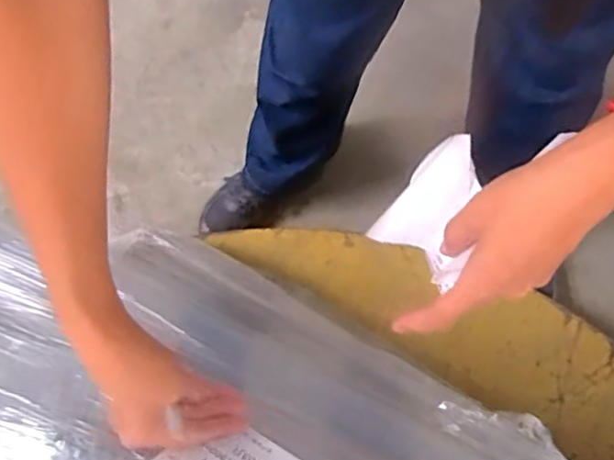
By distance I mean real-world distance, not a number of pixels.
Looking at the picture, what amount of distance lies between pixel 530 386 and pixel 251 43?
32.29 inches

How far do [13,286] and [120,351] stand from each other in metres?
0.308

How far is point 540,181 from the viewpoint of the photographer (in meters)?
0.322

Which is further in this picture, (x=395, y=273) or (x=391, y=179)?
(x=391, y=179)

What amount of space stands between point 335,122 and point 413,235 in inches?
21.45

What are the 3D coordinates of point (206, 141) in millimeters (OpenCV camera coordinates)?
(-186, -160, 1198)

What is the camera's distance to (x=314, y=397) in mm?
916

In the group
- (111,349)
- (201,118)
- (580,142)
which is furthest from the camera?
(201,118)

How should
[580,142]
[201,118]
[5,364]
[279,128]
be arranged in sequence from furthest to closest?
[201,118] > [279,128] > [5,364] > [580,142]

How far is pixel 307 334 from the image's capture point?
0.971 meters

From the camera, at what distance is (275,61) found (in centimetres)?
79.4

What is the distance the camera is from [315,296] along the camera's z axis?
1.004 meters

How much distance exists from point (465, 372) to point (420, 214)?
60.1 centimetres

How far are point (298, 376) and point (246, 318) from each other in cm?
12.1

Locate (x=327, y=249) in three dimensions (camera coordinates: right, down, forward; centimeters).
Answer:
(3.4, 3.4, 104.0)

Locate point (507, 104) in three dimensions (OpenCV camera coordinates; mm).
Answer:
(241, -150, 762)

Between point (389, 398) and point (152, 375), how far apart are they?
577 mm

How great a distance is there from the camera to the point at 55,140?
1.046ft

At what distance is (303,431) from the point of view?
88.8 cm

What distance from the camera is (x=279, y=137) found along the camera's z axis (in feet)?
3.122

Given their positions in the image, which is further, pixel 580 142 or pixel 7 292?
pixel 7 292

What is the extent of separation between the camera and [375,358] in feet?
3.068

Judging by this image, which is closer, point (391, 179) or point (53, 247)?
point (53, 247)
